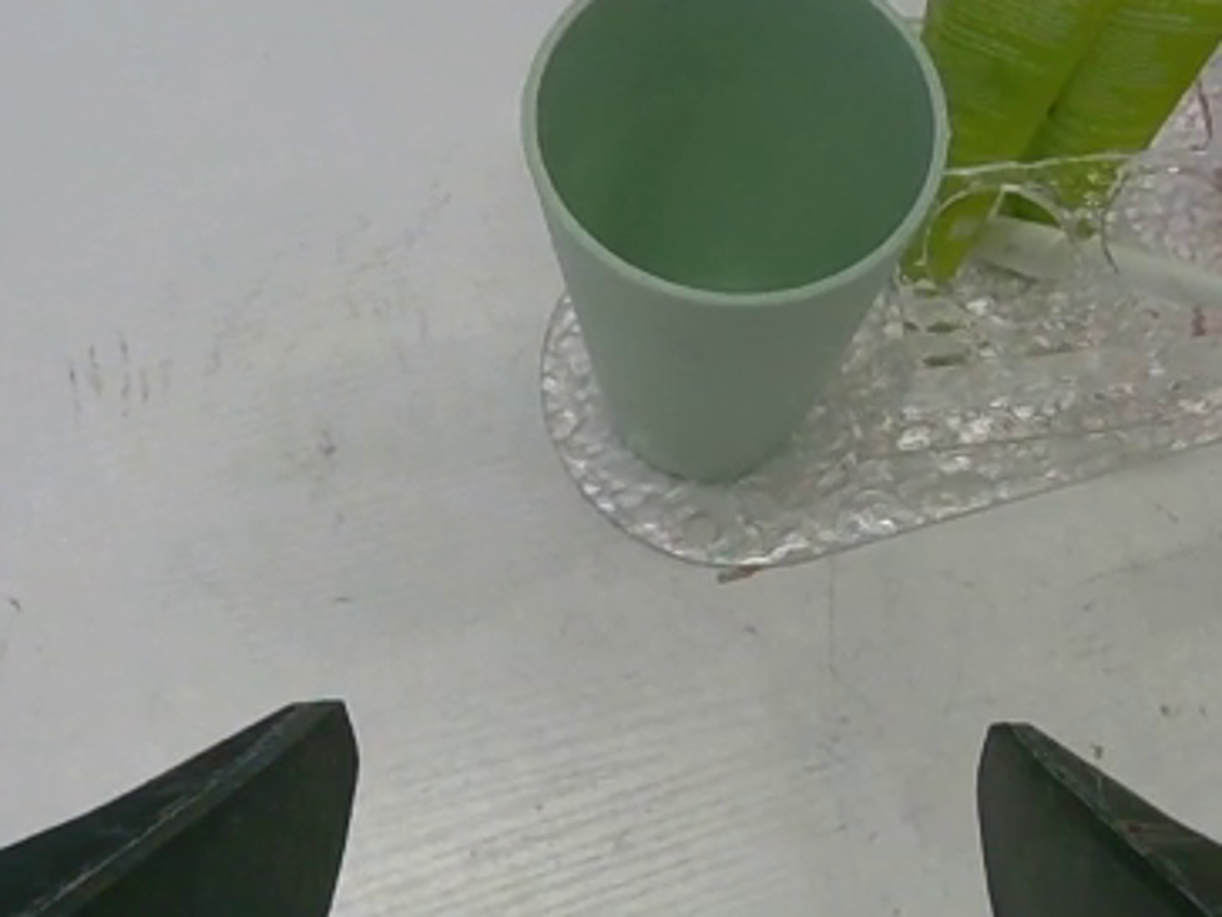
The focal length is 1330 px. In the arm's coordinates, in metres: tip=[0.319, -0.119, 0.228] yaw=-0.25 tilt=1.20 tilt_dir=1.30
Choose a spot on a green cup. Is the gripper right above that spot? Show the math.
Green cup: pixel (736, 132)
Spot straight below the gripper: (640, 904)
Error right in the image ≈ 0.018 m
Error up in the image ≈ 0.181 m
Image right, in the arm's axes = (cos(yaw), sin(yaw)) = (cos(-0.25), sin(-0.25)) = (0.969, -0.247)
Image up, in the arm's axes = (-sin(yaw), cos(yaw)) = (0.247, 0.969)
Move = error right × image right + error up × image up = 0.018 × (0.969, -0.247) + 0.181 × (0.247, 0.969) = (0.062, 0.171) m
New position = tip + move = (0.319, -0.119) + (0.062, 0.171) = (0.381, 0.052) m
Length of the move = √(0.062² + 0.171²) = 0.182 m
Lined up (within 0.02 m)? 0.182 ≥ 0.02, so no
